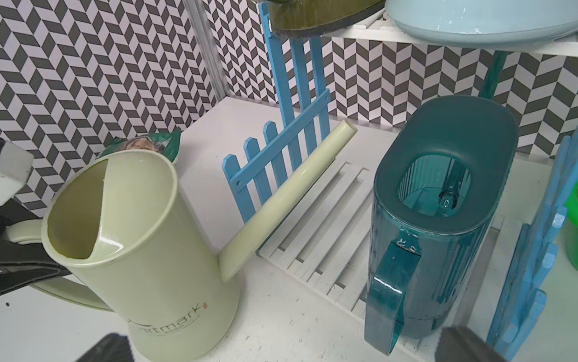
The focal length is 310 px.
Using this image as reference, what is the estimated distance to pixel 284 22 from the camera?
25.7 cm

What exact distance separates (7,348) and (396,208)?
0.540 metres

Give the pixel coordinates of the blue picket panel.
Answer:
[275,159]

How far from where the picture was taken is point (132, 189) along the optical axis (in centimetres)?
28.1

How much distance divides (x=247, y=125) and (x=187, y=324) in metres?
0.466

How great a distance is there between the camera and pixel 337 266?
434 millimetres

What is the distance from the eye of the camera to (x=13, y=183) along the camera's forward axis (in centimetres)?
20.1

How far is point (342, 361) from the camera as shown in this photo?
0.363 meters

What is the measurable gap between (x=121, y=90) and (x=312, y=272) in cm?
55.0

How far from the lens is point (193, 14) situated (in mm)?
718

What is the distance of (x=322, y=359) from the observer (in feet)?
1.198

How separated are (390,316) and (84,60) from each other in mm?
661

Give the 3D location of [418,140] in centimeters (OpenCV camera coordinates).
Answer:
(11.1, -3.4, 28.7)

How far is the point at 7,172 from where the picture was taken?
0.643ft

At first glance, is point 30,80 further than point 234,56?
No

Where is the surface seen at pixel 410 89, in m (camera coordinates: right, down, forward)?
(0.206, -0.149, 0.559)

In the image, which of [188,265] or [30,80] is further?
[30,80]

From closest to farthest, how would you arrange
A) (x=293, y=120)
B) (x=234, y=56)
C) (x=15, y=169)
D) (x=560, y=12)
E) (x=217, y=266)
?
(x=560, y=12), (x=15, y=169), (x=217, y=266), (x=293, y=120), (x=234, y=56)
